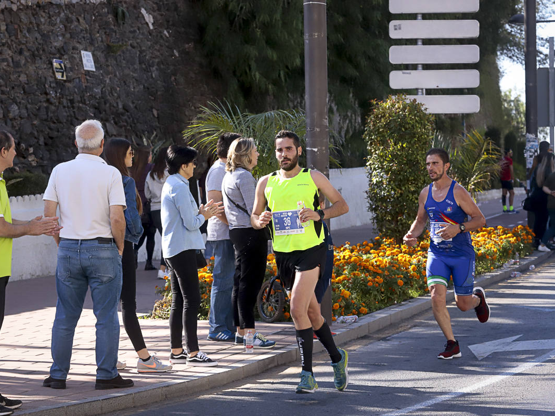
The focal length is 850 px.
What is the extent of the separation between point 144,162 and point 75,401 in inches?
203

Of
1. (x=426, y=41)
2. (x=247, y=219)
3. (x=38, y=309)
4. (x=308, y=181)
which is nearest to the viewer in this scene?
(x=308, y=181)

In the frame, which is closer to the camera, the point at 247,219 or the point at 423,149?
the point at 247,219

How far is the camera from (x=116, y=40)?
60.6 ft

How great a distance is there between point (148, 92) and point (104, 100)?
5.78 feet

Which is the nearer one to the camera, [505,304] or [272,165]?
[505,304]

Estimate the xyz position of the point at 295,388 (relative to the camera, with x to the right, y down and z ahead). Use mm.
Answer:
(141, 1438, 6801)

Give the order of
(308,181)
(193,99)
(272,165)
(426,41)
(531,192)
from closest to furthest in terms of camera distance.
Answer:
(308,181)
(272,165)
(531,192)
(193,99)
(426,41)

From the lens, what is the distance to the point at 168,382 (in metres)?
6.61

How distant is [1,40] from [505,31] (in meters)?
20.6

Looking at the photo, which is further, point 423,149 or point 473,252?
point 423,149

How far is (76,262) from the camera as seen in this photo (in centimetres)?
615

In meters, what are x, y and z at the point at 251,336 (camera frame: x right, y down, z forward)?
(-0.24, 1.16, 7.74)

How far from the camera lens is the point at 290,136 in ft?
21.6

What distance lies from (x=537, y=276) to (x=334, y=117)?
1193 centimetres

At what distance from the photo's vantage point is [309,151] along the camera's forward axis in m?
8.78

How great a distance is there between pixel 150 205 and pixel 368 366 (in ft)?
20.2

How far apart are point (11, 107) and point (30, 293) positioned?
4.89 meters

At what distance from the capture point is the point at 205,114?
1681cm

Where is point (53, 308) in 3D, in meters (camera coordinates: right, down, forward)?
(-2.75, 1.23, 10.49)

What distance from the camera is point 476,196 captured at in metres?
18.4

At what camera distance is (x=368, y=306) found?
32.9 feet

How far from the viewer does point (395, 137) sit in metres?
14.3
